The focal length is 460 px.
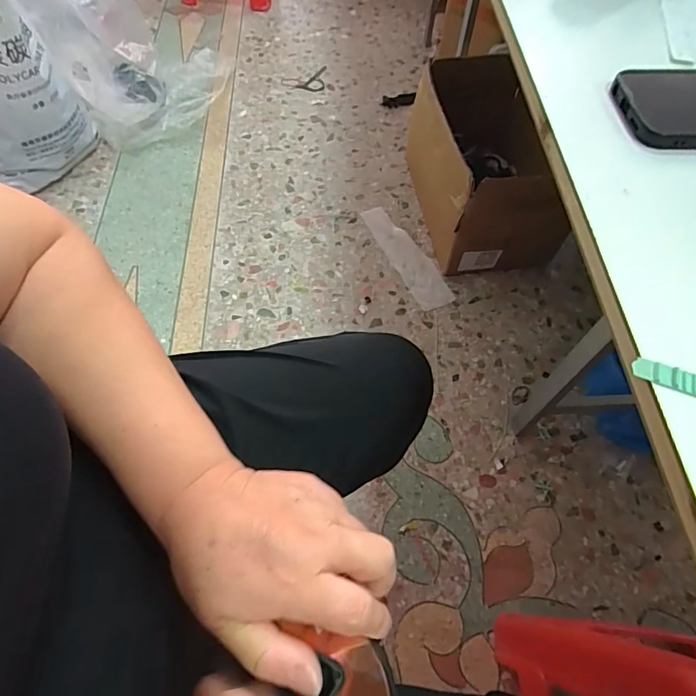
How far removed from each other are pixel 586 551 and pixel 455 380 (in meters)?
0.42

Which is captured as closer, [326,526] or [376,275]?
[326,526]

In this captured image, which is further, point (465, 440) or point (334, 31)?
point (334, 31)

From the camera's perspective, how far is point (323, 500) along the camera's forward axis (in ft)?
0.87

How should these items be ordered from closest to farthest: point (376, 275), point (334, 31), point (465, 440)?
point (465, 440)
point (376, 275)
point (334, 31)

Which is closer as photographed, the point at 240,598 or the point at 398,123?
the point at 240,598

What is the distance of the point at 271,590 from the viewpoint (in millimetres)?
227

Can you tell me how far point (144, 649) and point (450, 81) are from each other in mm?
1413

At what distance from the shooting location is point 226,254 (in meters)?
1.24

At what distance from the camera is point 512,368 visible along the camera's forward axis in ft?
3.56

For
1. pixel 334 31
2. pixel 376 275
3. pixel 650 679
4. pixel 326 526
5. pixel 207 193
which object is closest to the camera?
pixel 326 526

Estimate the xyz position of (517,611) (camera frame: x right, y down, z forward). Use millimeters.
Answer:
(307, 478, 840)

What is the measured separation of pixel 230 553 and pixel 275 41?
6.543 ft

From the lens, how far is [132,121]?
4.549ft

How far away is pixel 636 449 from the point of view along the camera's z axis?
3.234 feet

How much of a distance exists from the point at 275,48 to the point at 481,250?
1.23m

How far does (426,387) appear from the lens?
20.53 inches

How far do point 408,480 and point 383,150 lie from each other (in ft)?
3.40

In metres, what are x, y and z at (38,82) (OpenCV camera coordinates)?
(-0.743, -0.637, 1.113)

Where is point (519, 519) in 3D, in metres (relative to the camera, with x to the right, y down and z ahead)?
(0.340, 0.340, 0.920)

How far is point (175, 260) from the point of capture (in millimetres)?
1236

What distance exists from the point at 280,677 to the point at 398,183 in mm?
1354

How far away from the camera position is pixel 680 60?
14.53 inches
